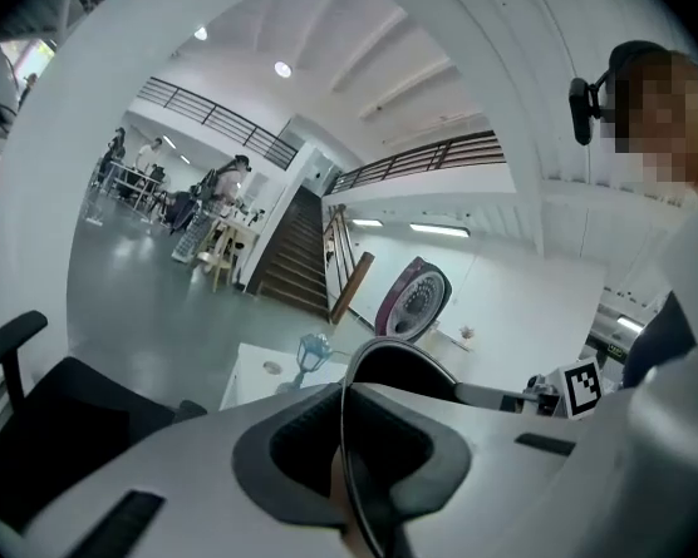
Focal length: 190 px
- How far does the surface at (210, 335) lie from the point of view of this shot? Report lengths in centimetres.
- 121 cm.
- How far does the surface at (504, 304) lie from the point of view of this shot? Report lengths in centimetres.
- 223 cm.
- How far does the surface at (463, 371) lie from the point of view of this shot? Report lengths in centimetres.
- 225 cm.
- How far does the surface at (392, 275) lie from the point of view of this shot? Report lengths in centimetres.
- 405 cm.
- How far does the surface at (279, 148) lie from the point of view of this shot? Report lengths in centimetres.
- 471 cm.
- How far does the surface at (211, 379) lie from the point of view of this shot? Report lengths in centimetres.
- 89 cm.
